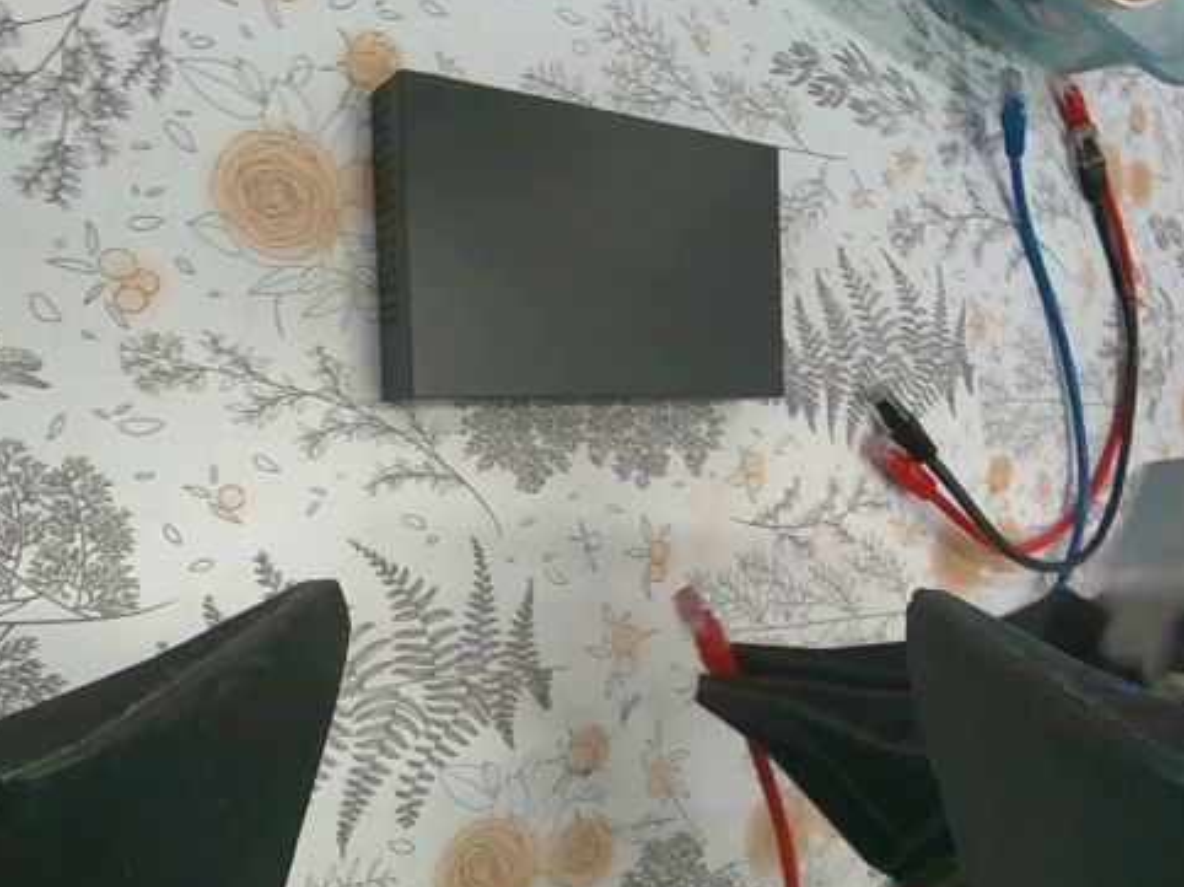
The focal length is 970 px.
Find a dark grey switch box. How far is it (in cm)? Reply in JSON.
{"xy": [578, 251], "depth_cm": 32.5}
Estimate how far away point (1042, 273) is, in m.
0.531
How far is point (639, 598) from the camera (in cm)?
37.7
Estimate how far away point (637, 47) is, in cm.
36.9
